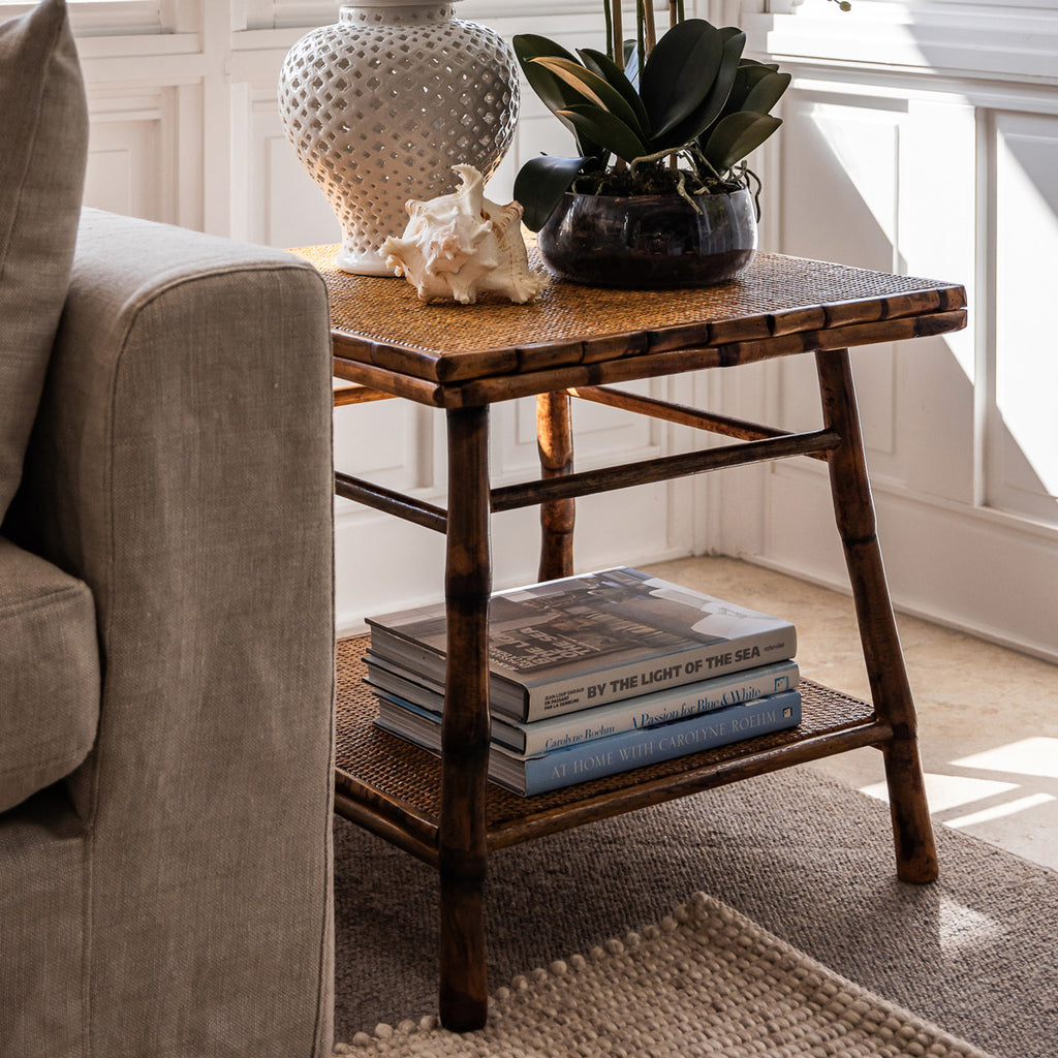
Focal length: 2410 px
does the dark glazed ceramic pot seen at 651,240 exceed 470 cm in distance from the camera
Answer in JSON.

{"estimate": false}

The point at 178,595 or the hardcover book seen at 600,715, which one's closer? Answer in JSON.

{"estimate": "point at 178,595"}

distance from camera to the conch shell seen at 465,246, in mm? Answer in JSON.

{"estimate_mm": 1985}

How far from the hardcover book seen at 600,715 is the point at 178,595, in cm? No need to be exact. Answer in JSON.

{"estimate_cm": 47}

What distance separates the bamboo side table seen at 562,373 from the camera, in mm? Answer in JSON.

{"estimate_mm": 1874}

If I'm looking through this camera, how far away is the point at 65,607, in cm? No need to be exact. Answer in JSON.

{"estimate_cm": 167}

